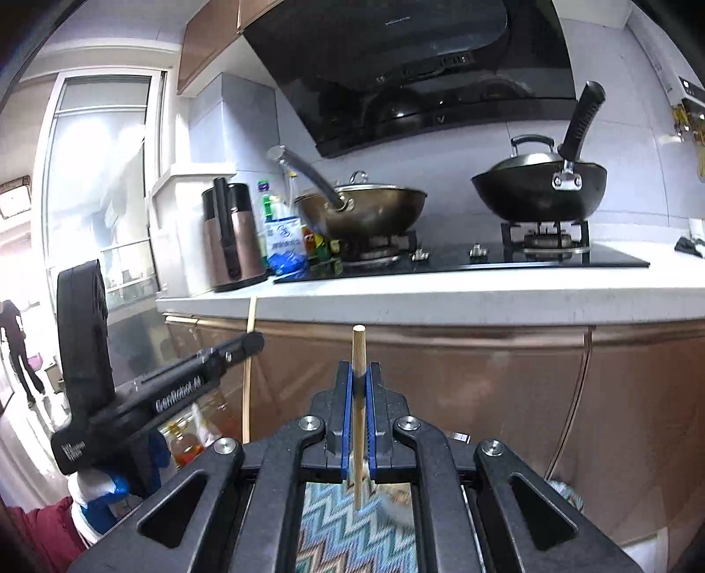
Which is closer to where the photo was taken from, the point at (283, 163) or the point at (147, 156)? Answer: The point at (283, 163) is closer to the camera.
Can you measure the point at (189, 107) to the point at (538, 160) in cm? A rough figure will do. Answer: It's about 130 cm.
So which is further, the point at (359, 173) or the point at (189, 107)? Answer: Looks like the point at (189, 107).
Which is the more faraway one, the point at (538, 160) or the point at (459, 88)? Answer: The point at (459, 88) is the farther one.
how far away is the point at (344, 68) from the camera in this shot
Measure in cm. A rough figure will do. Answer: Close to 50 cm.
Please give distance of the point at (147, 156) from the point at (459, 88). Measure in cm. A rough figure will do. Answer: Straight line: 123 cm.
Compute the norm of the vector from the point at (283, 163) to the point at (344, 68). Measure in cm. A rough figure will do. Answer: ~44 cm
